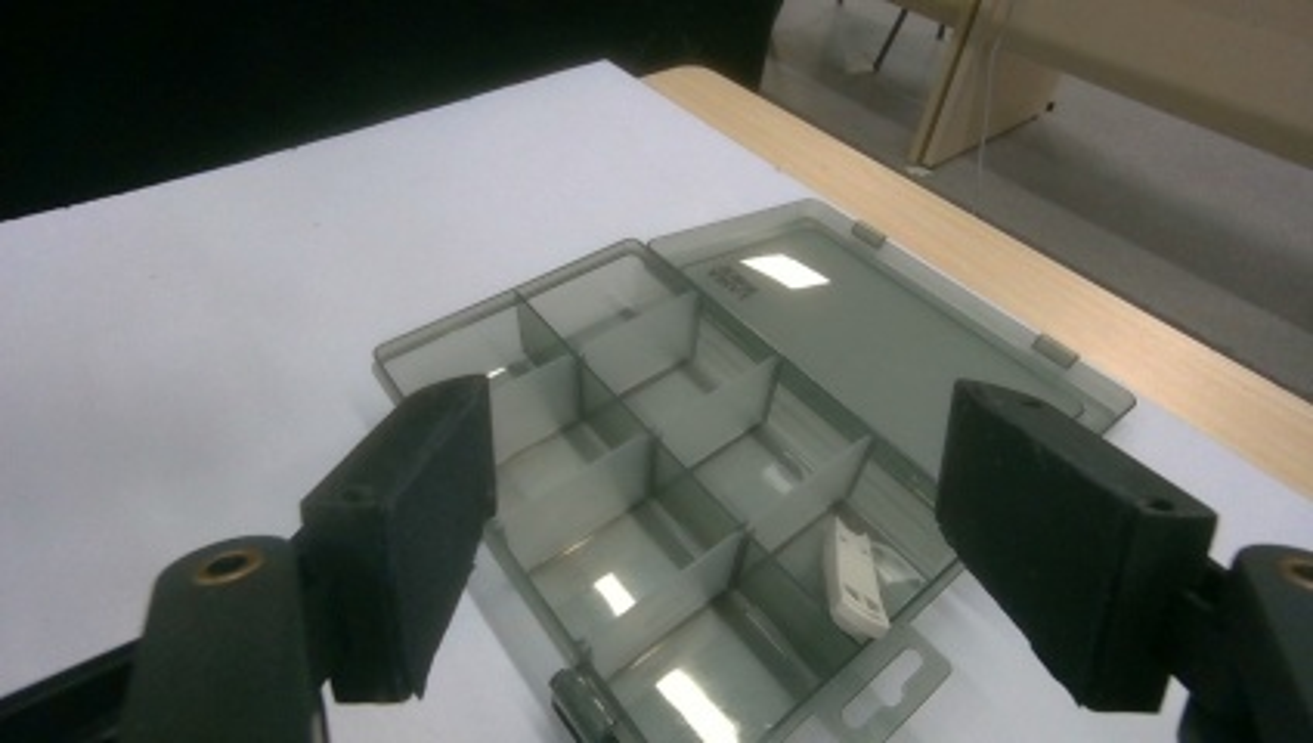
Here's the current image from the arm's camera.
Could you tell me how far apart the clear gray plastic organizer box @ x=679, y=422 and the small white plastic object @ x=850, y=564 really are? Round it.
3 inches
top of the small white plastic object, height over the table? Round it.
2 inches
